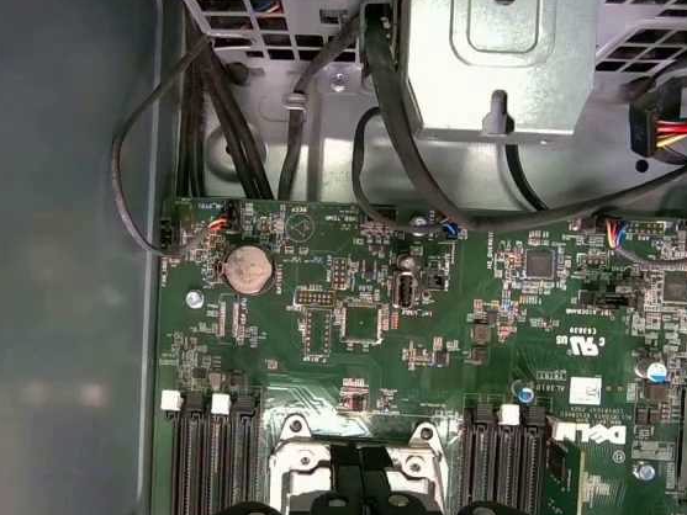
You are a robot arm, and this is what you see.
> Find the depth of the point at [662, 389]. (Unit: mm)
202
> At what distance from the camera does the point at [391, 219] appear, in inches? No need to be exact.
8
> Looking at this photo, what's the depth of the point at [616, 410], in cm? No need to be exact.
21
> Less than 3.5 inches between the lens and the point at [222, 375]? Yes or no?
No.
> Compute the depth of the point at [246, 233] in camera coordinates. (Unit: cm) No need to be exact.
21
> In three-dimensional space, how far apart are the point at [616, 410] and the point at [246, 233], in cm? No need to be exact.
17
